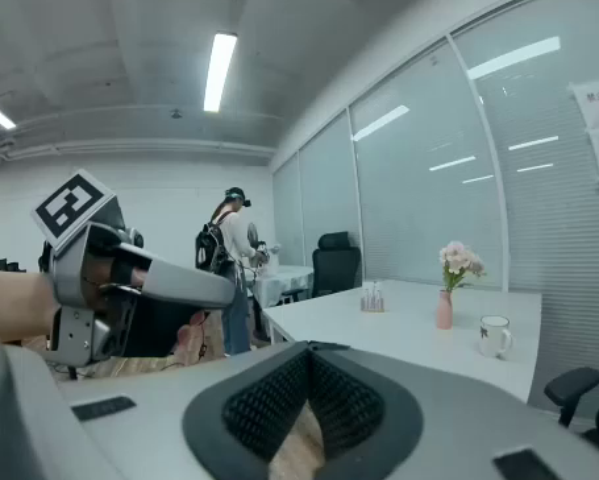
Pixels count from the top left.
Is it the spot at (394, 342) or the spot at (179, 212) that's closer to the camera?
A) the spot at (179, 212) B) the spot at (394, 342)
B) the spot at (394, 342)
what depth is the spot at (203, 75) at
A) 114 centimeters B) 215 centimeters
B) 215 centimeters
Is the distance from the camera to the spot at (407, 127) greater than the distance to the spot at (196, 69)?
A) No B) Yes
A) No
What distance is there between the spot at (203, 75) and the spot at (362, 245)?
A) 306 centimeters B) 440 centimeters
A) 306 centimeters
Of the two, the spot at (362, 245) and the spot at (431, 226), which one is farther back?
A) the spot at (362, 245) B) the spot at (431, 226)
A) the spot at (362, 245)
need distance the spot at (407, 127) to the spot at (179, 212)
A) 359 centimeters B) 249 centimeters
A) 359 centimeters
